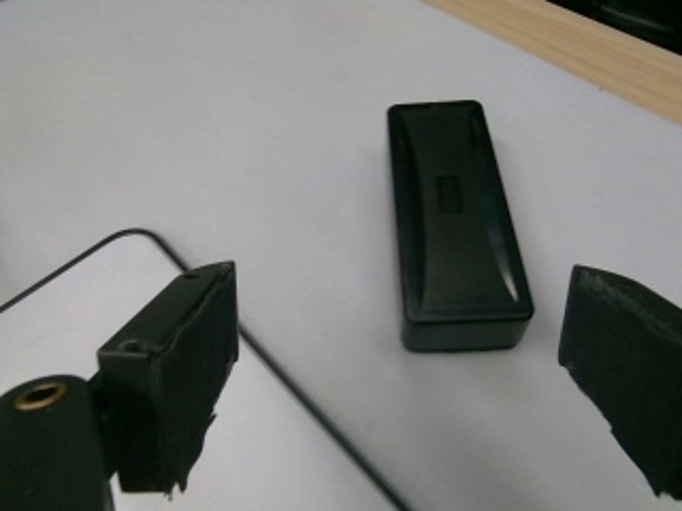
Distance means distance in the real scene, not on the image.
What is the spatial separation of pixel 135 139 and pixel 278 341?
0.163 metres

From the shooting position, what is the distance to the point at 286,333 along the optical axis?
0.200 m

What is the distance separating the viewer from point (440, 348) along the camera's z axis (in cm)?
18.5

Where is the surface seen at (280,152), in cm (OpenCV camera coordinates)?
(-3.4, -5.8, 26.2)

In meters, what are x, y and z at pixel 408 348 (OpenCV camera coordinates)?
(0.028, 0.038, 0.189)

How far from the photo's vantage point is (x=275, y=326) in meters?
0.202

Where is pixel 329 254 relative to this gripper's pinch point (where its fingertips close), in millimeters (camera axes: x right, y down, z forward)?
(-17, -7, 109)

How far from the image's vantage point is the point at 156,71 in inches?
12.38

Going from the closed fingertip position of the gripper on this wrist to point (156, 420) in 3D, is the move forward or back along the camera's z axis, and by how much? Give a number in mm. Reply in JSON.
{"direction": "back", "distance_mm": 46}

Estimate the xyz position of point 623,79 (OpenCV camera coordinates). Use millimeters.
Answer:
(182, -114, 292)

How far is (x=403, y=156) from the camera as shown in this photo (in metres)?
0.211

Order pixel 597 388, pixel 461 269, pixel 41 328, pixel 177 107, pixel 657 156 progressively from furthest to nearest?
pixel 177 107 → pixel 657 156 → pixel 41 328 → pixel 461 269 → pixel 597 388

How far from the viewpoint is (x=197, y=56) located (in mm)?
320

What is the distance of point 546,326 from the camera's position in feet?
0.631

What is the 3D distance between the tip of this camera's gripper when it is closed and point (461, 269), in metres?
0.075

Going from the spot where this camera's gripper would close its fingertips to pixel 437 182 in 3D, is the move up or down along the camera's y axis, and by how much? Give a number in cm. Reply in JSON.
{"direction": "up", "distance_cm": 3.9}

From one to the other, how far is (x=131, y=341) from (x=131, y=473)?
20mm

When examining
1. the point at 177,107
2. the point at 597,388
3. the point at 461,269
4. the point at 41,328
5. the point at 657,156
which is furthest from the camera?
the point at 177,107

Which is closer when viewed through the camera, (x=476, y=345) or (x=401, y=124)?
(x=476, y=345)

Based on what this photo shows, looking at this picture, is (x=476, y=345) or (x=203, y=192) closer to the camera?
(x=476, y=345)

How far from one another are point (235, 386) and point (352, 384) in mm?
47

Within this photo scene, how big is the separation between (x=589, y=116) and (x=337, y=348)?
195 millimetres

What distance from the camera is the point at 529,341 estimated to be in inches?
7.46

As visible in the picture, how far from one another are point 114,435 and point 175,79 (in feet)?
0.949

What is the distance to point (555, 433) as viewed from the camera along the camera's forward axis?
169 mm

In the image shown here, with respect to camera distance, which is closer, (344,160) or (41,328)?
(41,328)

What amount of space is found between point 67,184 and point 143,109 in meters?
0.067
